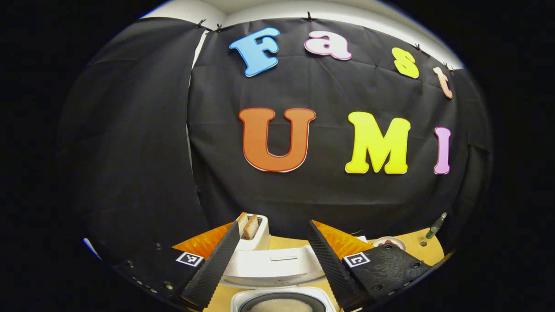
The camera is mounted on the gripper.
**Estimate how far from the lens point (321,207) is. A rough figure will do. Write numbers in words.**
fifty-nine centimetres

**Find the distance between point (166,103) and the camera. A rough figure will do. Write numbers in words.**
forty-six centimetres

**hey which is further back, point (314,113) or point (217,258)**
point (314,113)

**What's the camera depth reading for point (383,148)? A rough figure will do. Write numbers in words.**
fifty-two centimetres

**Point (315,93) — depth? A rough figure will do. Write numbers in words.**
fifty-four centimetres

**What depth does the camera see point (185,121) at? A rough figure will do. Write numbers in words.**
fifty-seven centimetres

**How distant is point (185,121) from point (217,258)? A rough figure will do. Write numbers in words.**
sixty-eight centimetres

